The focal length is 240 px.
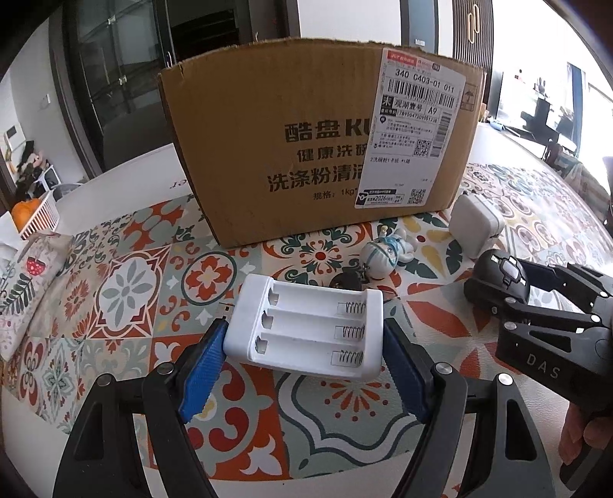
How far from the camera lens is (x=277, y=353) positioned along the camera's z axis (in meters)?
0.11

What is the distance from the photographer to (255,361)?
102 mm

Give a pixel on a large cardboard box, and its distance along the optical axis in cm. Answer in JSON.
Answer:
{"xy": [318, 133], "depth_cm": 13.1}

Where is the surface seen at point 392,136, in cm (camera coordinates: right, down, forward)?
(6.1, -8.6, 13.9)

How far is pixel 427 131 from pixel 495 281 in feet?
0.39

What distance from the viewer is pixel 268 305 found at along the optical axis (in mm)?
120

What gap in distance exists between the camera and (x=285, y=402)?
11.6 cm

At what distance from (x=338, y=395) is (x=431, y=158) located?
184 millimetres

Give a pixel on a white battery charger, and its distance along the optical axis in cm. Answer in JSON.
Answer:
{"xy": [307, 331], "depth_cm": 11.5}

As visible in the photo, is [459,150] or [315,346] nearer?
[315,346]

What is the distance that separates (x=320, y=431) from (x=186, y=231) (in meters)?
0.21

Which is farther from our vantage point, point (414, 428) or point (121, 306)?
point (121, 306)

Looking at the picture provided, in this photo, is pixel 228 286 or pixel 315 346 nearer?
pixel 315 346

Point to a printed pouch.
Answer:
(27, 276)

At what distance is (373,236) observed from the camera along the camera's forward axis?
0.20 m

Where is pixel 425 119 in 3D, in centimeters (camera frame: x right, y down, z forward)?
(8.7, -10.1, 13.0)

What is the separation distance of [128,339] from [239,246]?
0.417 feet

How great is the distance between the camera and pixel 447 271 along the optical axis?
0.541 feet

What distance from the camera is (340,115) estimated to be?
12.3cm

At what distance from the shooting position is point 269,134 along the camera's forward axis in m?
0.13
